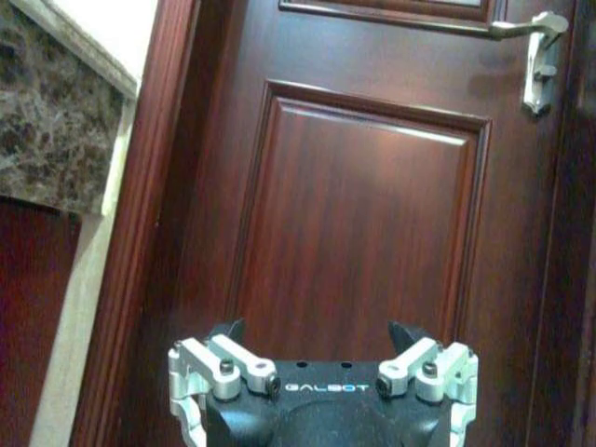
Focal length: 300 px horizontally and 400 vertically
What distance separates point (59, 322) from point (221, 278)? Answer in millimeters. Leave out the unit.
287
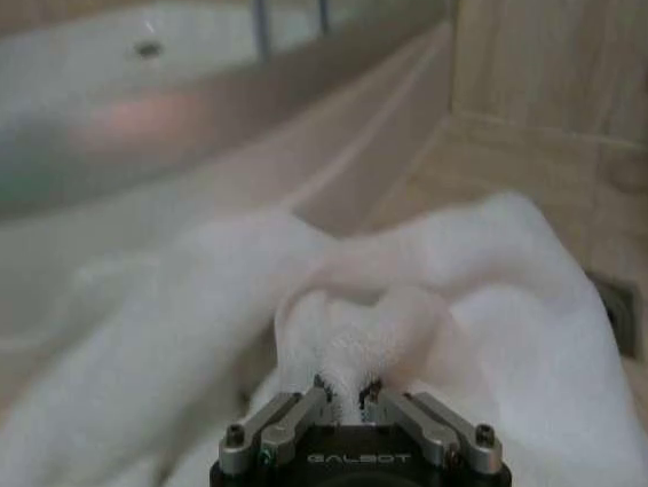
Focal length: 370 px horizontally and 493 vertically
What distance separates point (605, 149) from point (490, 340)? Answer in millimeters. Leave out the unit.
606
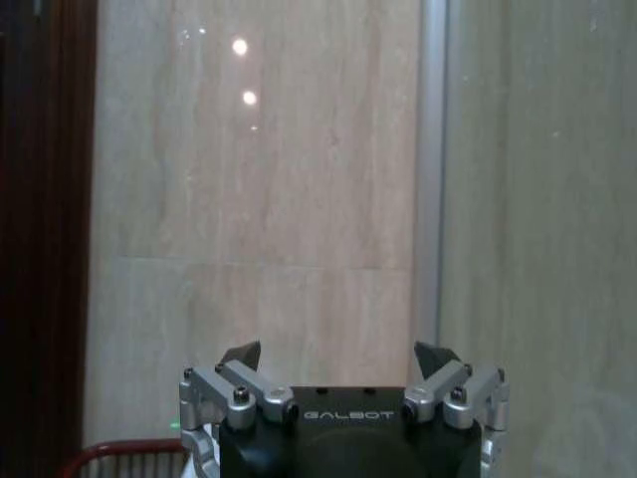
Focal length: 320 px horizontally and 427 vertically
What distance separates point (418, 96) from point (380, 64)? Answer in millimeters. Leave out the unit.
76
